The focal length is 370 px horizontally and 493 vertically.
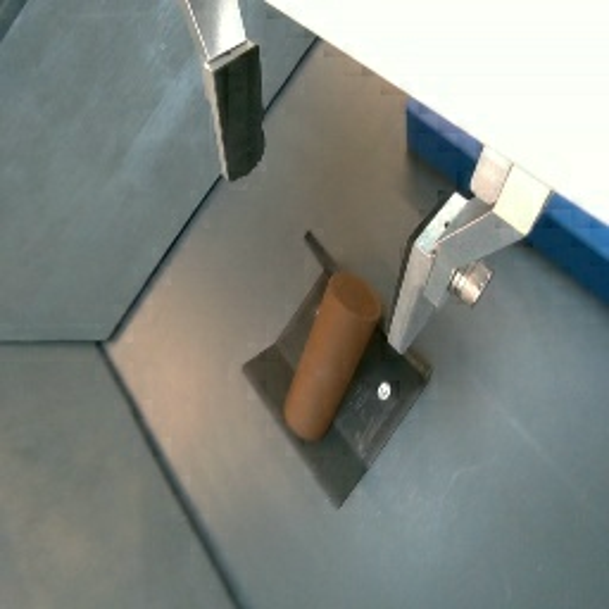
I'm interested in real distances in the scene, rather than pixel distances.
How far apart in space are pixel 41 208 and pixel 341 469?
34.9cm

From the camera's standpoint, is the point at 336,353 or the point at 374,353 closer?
the point at 336,353

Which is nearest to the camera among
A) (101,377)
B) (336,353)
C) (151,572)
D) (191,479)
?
(336,353)

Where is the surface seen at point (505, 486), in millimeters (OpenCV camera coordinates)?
(161, 106, 285)

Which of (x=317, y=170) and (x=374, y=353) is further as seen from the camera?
(x=317, y=170)

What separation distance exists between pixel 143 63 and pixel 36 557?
34.8 cm

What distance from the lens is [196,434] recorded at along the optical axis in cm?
37.1

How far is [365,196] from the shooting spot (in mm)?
359

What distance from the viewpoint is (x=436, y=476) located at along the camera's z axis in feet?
0.987

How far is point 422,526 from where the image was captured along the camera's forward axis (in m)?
0.298

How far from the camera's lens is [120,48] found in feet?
1.174

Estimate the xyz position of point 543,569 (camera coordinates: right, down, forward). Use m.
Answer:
(0.180, 0.146, 0.269)

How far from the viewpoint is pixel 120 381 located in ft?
1.344

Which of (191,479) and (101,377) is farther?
(101,377)

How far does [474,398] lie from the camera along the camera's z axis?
30.2 centimetres

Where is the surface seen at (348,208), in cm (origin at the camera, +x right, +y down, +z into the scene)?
(5.0, -7.0, 36.2)

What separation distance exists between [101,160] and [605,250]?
435mm

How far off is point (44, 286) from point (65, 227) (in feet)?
0.177

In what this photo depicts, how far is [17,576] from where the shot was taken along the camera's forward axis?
0.293 m

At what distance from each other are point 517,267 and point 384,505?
186 millimetres

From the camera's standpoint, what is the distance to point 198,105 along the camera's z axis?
0.387 meters

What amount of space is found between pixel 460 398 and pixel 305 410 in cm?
12.9

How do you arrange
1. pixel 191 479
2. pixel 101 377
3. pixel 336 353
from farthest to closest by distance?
pixel 101 377 > pixel 191 479 > pixel 336 353
